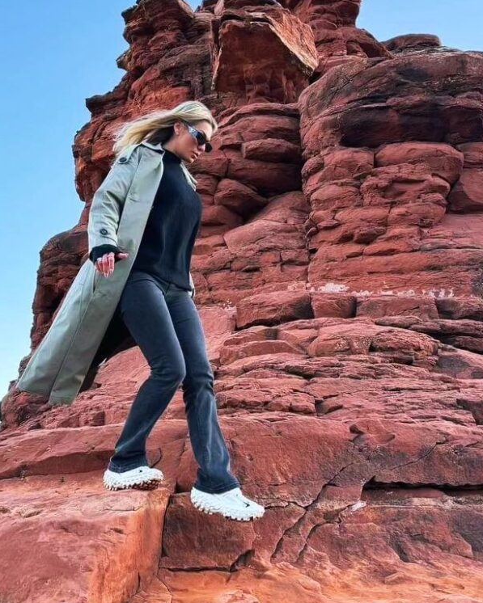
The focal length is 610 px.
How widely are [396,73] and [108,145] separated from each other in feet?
33.5

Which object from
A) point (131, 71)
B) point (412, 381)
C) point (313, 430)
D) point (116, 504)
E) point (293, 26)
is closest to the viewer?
point (116, 504)

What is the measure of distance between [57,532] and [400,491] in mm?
2605

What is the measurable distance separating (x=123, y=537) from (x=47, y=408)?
7823 millimetres

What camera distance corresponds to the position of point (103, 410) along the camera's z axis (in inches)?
260

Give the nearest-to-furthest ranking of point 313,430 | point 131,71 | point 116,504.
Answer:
point 116,504
point 313,430
point 131,71

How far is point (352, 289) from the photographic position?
911cm

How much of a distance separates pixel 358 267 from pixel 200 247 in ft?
10.6

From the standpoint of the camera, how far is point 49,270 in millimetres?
16045

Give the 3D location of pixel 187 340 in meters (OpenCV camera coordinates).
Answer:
(-0.39, 0.28, 4.40)

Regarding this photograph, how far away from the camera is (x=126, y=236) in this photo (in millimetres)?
4147

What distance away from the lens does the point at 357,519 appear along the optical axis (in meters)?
4.45

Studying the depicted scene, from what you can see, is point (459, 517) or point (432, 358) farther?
point (432, 358)

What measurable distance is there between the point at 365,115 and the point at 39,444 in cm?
778

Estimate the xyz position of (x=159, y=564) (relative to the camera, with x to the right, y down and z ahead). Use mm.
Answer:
(-541, 1743, 4006)

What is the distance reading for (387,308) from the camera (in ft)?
25.1

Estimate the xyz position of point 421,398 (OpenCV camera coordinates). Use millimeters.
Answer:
(1677, 908, 5691)

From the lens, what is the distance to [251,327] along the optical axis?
7943 mm

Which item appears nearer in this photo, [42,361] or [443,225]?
[42,361]

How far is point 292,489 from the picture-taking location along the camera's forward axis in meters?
4.62

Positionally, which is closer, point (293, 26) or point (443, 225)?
point (443, 225)

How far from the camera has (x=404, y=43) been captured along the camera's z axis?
2368 centimetres

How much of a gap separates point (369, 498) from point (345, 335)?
242 centimetres
